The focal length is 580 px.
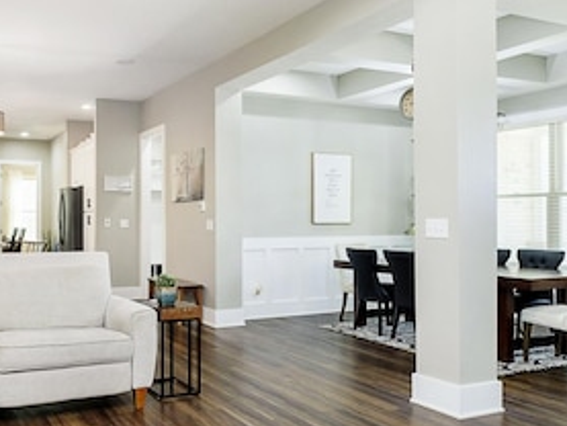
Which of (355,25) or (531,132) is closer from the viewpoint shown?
(355,25)

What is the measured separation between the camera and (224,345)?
18.1 feet

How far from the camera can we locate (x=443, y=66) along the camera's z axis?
152 inches

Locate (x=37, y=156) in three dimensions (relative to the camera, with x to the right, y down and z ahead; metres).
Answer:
(-5.10, -1.17, 11.21)

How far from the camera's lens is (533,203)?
772cm

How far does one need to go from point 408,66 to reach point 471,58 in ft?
8.69

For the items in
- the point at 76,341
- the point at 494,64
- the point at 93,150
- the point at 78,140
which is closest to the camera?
the point at 76,341

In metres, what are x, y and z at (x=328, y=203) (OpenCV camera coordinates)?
(0.51, -0.12, 7.85)

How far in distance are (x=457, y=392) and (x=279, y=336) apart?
2475 millimetres

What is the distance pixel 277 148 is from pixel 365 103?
145 cm

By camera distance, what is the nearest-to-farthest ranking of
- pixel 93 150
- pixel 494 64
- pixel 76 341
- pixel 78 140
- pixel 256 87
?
pixel 76 341
pixel 494 64
pixel 256 87
pixel 93 150
pixel 78 140

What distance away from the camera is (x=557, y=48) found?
681 centimetres

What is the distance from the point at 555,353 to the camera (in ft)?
18.5

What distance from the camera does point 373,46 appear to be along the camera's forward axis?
604cm

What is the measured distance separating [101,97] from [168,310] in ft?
16.2

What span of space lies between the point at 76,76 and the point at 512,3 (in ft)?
15.2

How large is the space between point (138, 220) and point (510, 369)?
5.23 m

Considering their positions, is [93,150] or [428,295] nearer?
[428,295]

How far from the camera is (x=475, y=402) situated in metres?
3.81

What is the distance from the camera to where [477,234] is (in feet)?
12.6

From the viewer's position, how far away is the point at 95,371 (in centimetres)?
337

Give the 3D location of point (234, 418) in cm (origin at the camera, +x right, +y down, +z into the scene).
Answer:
(-32, 123, 347)
